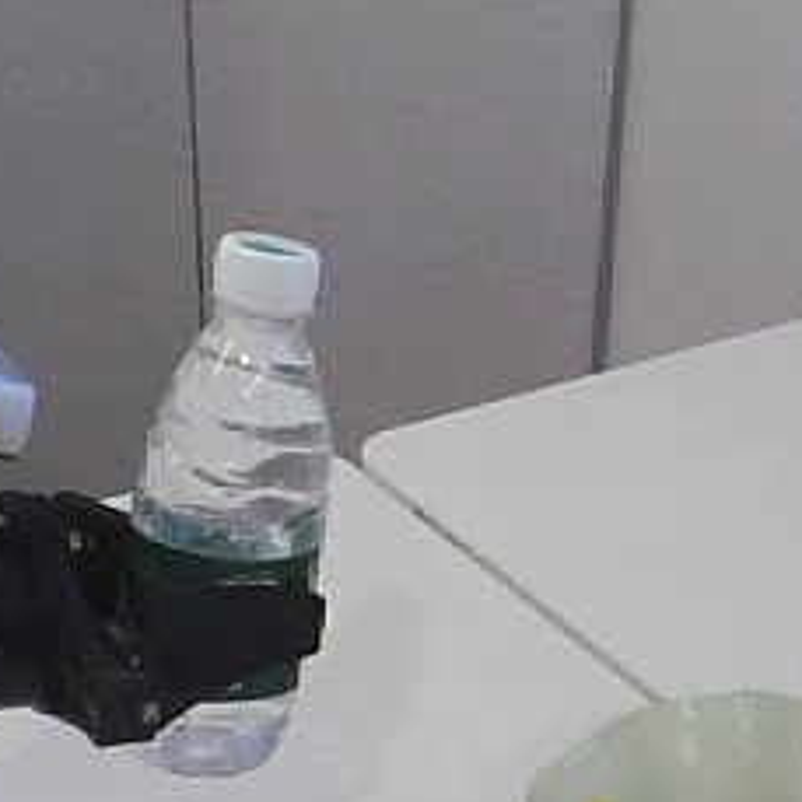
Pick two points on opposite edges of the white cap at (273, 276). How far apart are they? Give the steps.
Actual size ≈ 3.1 cm
Endpoints: (216, 265), (316, 285)
Size in pixels = sqrt((316 - 216)^2 + (285 - 265)^2) = 102 px
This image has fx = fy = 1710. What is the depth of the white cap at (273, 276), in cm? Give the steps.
Distance from the camera = focal length * actual size / size in pixels = 1710 * 3.1 / 102 = 52.0 cm
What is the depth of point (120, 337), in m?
1.609
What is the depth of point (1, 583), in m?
0.521
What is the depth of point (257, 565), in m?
0.539
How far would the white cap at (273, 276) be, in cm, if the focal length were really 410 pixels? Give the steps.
Distance from the camera = focal length * actual size / size in pixels = 410 * 3.1 / 102 = 12.5 cm
